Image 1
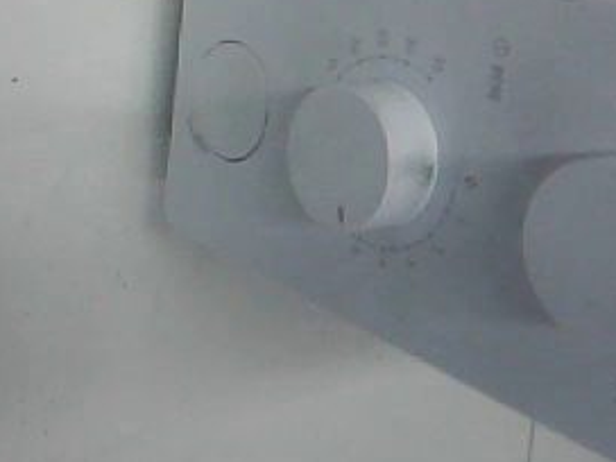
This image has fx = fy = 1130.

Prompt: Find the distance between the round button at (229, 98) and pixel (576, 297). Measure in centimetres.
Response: Estimated: 12.6 centimetres.

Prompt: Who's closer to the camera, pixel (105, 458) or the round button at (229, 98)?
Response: That's the round button at (229, 98).

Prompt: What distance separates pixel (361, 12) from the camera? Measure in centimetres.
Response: 27.6 centimetres.

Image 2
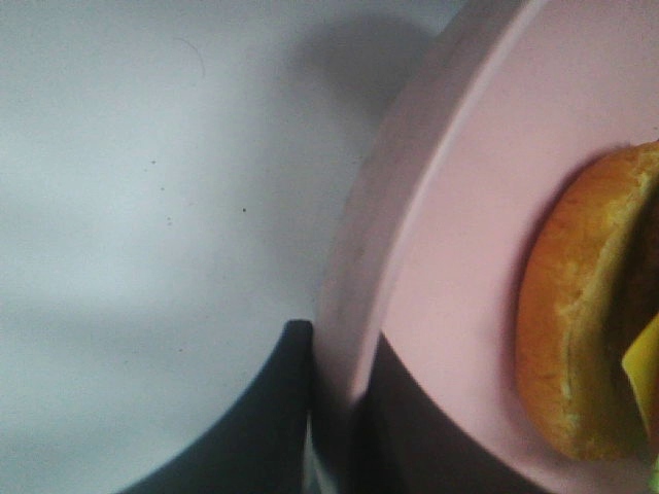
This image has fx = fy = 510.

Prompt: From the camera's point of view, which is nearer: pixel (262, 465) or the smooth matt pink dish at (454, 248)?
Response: That would be pixel (262, 465).

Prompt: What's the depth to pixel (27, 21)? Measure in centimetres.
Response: Depth: 13.5 centimetres.

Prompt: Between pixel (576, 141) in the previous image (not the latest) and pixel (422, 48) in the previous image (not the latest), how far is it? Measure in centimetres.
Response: It comes to 4.5 centimetres.

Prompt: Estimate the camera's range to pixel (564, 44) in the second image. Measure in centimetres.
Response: Depth: 12.8 centimetres.

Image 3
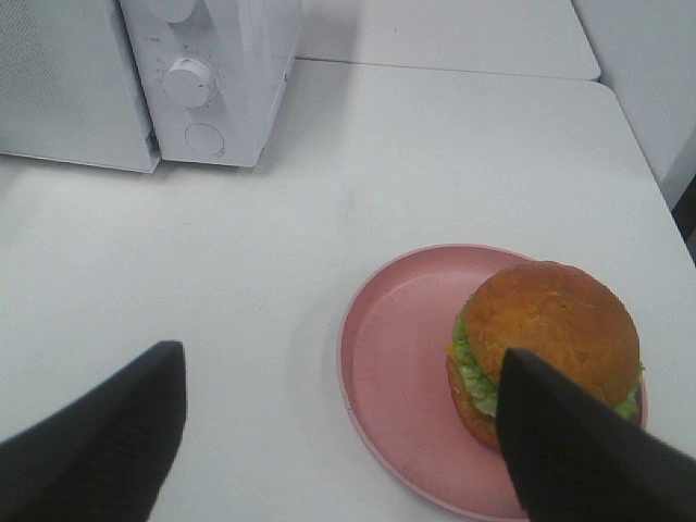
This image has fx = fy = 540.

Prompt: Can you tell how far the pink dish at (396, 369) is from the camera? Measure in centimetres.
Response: It's 39.3 centimetres away.

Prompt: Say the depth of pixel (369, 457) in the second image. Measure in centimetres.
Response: 8.7 centimetres from the camera.

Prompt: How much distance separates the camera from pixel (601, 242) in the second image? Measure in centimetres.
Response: Its depth is about 14.2 centimetres.

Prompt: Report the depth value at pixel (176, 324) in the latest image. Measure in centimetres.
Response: Around 42.0 centimetres.

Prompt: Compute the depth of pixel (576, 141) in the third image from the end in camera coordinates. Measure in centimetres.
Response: Around 23.7 centimetres.

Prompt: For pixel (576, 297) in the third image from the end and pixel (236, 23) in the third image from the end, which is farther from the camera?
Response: The more distant is pixel (236, 23) in the third image from the end.

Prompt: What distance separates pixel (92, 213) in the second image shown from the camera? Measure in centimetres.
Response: Around 15.5 centimetres.

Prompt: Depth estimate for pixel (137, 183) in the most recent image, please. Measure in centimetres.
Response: The depth is 52.5 centimetres.

